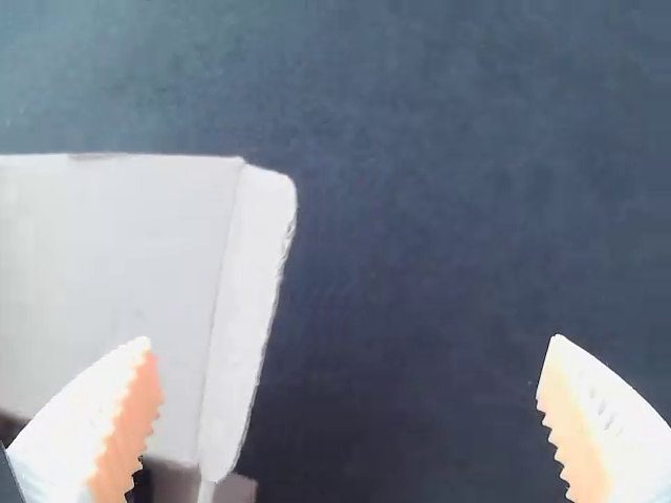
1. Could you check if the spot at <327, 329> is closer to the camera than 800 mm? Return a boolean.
True
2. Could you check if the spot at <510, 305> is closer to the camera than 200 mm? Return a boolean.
False
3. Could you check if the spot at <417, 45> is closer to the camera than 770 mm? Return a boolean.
True
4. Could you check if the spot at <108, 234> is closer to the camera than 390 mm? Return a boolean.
True
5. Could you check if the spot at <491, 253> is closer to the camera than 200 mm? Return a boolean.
False
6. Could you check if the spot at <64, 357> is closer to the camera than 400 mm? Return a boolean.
True
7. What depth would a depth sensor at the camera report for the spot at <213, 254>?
224 mm.
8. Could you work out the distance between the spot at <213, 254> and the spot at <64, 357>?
85 mm.
